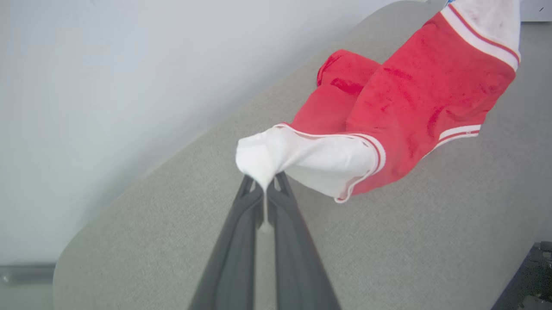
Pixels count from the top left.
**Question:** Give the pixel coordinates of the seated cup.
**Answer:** No seated cup visible.

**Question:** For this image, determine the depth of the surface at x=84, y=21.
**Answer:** 34cm.

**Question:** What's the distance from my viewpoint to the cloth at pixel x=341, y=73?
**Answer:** 45cm.

